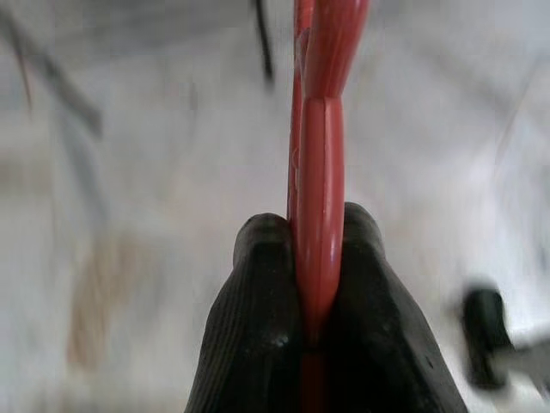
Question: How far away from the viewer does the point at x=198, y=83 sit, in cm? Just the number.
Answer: 82.1

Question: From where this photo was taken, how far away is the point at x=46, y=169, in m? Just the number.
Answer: 0.813

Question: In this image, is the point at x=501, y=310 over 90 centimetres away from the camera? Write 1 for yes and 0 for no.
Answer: 0

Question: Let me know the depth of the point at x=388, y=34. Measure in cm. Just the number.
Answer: 81.6

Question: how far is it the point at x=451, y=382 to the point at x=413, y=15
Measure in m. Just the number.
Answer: 0.949

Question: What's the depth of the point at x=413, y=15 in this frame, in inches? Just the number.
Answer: 32.4

